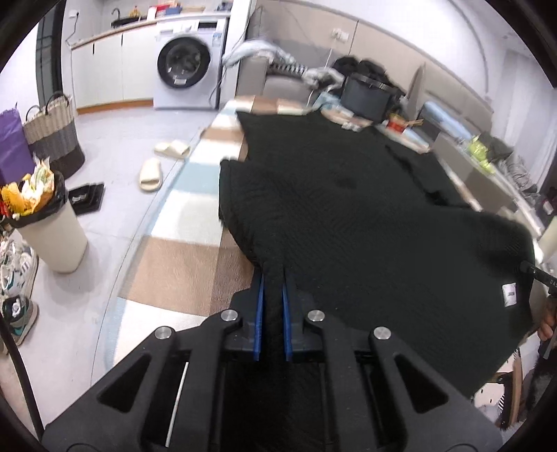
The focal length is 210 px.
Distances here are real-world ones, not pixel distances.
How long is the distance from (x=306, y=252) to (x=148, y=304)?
144 millimetres

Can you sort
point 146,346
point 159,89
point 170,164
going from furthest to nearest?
1. point 159,89
2. point 170,164
3. point 146,346

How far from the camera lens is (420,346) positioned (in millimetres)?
144

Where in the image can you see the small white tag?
[509,294]

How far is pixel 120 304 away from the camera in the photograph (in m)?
0.129

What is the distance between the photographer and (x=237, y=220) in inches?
6.66

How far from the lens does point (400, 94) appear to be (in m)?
1.435

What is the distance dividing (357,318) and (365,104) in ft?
4.160

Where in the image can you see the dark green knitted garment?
(348, 209)

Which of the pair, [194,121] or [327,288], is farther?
[194,121]

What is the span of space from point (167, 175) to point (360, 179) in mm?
1051

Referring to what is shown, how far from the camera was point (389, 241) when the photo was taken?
232mm

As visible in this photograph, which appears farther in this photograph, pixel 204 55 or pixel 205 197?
pixel 204 55

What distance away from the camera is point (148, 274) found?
15.5 centimetres

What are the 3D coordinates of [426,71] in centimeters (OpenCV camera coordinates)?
(188.3, -181.7, 162.9)

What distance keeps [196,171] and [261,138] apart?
0.456 feet

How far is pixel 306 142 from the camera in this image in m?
0.372

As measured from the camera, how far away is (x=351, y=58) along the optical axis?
5.501ft

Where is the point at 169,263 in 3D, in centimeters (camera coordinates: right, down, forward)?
(-9.0, 3.9, 16.7)
